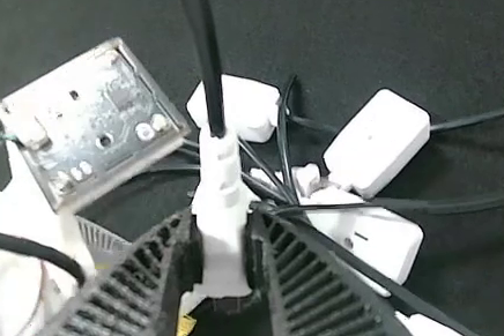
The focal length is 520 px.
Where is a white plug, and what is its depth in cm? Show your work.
Location: (380, 140)
Edges: (338, 185), (412, 104)
Apparent size = sqrt((412 - 338)**2 + (185 - 104)**2) = 110 px
Physical size ~ 5.4 cm
Depth = focal length * physical size / apparent size = 520 * 5.4 / 110 = 25.5 cm
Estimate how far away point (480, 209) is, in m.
0.242
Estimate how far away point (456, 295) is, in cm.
22.5
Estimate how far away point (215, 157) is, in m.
0.121
